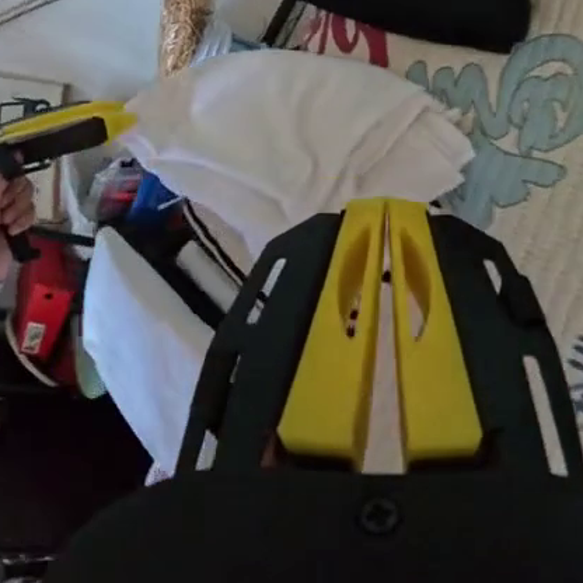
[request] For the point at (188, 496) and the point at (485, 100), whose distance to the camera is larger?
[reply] My answer is the point at (485, 100).
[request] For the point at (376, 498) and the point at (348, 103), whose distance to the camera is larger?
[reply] My answer is the point at (348, 103).
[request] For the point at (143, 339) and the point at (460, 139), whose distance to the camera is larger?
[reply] My answer is the point at (143, 339).
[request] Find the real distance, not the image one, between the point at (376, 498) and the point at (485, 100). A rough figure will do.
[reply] That's roughly 12 inches.
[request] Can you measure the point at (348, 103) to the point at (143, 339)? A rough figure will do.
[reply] It's about 11 inches.
